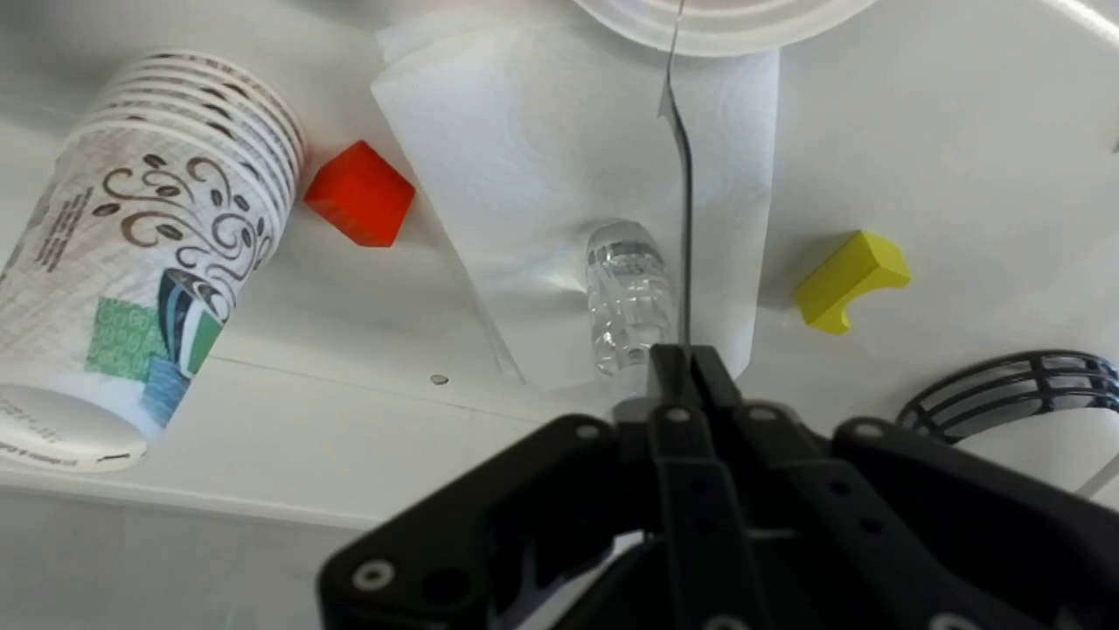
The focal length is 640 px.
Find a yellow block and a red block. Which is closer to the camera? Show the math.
Yellow block: pixel (864, 268), depth ≈ 37.5 cm
Red block: pixel (359, 193), depth ≈ 32.4 cm
Depths: 32.4 < 37.5
Answer: red block
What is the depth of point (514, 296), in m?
0.414
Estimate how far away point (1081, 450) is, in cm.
52.3
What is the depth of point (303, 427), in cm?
47.8
